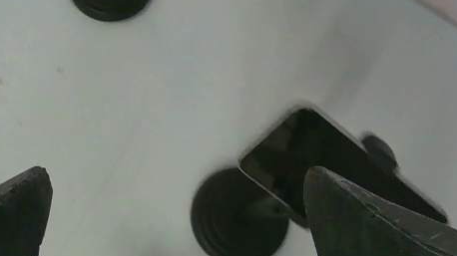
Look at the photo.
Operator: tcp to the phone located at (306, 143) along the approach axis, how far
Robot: approximately 3.5 inches
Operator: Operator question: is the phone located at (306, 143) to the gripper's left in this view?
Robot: no
